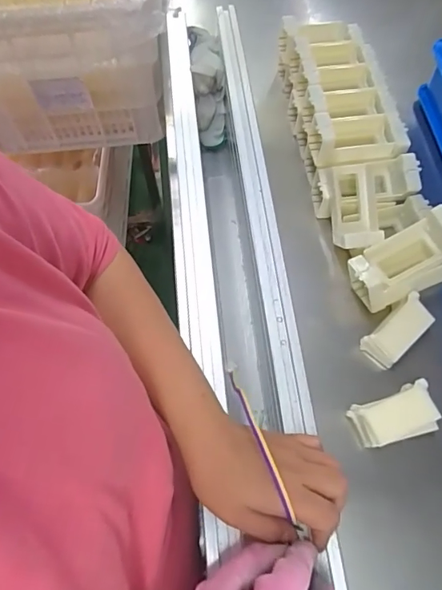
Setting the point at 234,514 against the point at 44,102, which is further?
the point at 44,102

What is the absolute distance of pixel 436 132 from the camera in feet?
2.290

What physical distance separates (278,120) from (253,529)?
65.3 cm

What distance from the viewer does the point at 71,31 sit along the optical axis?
0.643 metres

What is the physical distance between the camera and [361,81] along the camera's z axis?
0.642 metres

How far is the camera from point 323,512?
0.349 metres

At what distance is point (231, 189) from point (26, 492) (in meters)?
0.492

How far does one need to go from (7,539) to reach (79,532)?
3.9 centimetres

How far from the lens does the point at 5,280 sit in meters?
0.229

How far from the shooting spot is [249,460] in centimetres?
35.6

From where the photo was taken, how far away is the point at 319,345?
0.598 meters

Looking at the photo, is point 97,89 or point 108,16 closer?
point 108,16

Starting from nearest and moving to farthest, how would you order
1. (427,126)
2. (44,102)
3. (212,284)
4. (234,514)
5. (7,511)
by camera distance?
(7,511) < (234,514) < (212,284) < (427,126) < (44,102)

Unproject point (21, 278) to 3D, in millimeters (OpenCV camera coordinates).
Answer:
(-109, -10, 241)

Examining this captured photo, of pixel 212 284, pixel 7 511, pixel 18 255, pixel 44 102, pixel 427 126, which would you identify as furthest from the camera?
pixel 44 102

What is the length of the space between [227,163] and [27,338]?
19.24 inches

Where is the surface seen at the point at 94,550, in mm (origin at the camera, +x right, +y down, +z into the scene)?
(-66, 129, 249)

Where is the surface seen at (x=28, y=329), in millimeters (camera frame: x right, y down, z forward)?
(-98, 16, 229)

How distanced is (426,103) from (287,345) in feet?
1.661

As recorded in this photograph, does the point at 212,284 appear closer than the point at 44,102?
Yes

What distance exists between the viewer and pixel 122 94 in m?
0.782

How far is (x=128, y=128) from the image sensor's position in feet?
2.834

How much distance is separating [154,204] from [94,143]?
2.003 ft
